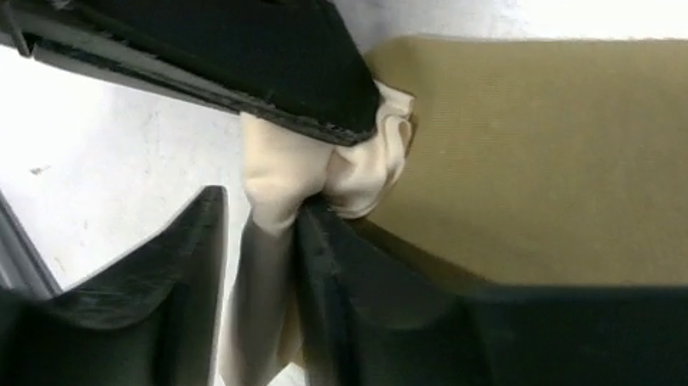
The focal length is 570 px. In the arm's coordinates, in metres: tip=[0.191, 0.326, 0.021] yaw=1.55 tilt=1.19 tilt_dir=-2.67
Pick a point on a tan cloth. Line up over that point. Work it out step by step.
Tan cloth: pixel (566, 161)
Going straight down, the gripper lands at: (297, 189)
Error right in the image ~ 0.073 m
Error up in the image ~ 0.008 m
Image right, in the arm's axes = (cos(yaw), sin(yaw)) = (cos(1.55), sin(1.55)) = (0.021, 1.000)
Image up, in the arm's axes = (-sin(yaw), cos(yaw)) = (-1.000, 0.021)
Move = error right * image right + error up * image up = 0.073 * (0.021, 1.000) + 0.008 * (-1.000, 0.021) = (-0.006, 0.073) m
New position = tip + move = (0.191, 0.326) + (-0.006, 0.073) = (0.185, 0.399) m
Length of the move = sqrt((-0.006)**2 + 0.073**2) = 0.073 m
Lined up before the move (within 0.02 m)? 0.073 >= 0.02, so no
